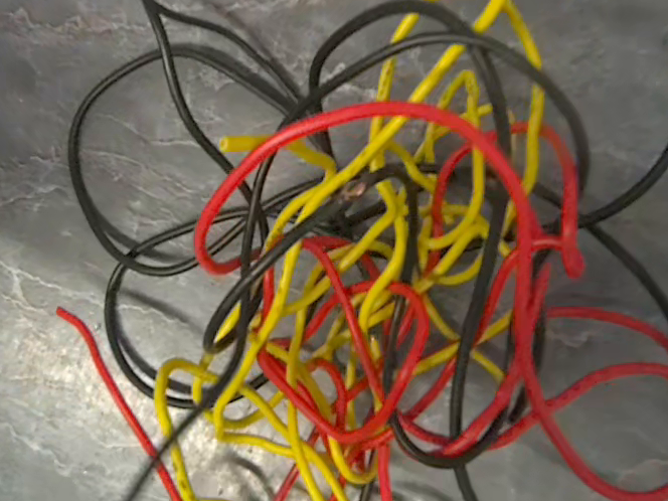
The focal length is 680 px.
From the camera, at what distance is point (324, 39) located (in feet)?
0.75

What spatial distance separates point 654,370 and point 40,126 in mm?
221

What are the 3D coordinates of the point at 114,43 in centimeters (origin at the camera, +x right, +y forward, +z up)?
(-8.1, 24.0, 7.2)

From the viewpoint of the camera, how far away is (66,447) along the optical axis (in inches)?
9.58

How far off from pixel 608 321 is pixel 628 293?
1.0cm

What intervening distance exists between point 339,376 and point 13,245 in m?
0.13

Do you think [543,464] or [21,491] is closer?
[543,464]

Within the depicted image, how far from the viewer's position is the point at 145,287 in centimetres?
23.8

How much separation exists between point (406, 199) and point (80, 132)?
0.412 ft

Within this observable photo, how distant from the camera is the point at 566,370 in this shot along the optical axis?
0.22m

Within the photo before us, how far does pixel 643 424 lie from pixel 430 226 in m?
0.08

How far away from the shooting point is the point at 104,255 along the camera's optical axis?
24.1 cm

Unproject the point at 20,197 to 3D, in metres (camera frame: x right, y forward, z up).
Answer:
(-0.118, 0.246, 0.019)

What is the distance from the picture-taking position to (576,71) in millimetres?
216

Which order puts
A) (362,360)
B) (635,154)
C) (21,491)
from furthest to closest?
(21,491) → (635,154) → (362,360)

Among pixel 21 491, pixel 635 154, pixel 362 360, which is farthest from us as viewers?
pixel 21 491

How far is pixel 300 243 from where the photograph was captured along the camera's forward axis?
0.19m

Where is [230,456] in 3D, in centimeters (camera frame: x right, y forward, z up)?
(-3.5, 23.4, -6.4)

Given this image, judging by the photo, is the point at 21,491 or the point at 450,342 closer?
the point at 450,342

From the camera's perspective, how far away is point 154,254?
23.8 cm

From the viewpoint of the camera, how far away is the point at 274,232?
0.722ft

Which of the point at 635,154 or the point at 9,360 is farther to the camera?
the point at 9,360

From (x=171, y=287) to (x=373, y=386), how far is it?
0.09 meters
